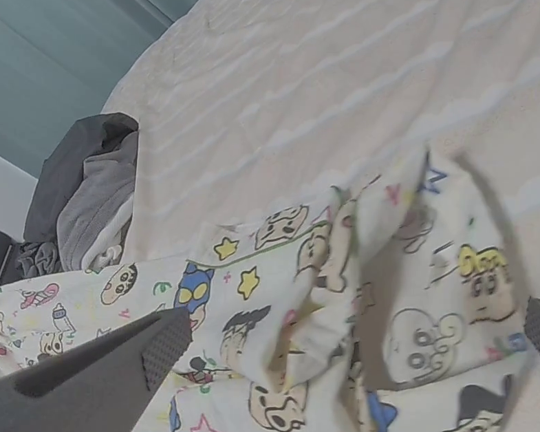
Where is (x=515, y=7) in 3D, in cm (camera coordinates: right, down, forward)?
(18.3, -15.3, 19.5)

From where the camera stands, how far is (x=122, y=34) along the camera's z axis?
4.974 ft

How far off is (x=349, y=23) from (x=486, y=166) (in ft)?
0.86

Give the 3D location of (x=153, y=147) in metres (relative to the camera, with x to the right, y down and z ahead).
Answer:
(-0.216, -0.117, 0.644)

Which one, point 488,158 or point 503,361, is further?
point 488,158

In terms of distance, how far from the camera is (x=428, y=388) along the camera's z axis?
0.15 metres

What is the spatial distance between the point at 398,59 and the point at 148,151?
0.50 m

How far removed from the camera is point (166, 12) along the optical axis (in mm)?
1447

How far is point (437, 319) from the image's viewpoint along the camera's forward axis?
0.17 m

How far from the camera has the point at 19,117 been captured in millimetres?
1925

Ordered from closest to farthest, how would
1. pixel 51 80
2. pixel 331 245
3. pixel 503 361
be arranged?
1. pixel 503 361
2. pixel 331 245
3. pixel 51 80

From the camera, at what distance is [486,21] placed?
214mm

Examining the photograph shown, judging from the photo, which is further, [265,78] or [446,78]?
[265,78]

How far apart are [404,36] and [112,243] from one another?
485mm

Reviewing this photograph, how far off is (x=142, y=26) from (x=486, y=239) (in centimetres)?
173.1

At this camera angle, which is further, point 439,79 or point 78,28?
point 78,28

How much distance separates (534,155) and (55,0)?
6.235 feet

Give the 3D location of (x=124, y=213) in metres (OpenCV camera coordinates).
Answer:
(-0.227, 0.002, 0.556)

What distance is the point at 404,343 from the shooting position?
17.8cm

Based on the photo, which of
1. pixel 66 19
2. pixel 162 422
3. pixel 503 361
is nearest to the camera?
pixel 503 361

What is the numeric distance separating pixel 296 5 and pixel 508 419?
55.7 centimetres

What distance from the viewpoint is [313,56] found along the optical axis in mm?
377

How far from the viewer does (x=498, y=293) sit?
157mm
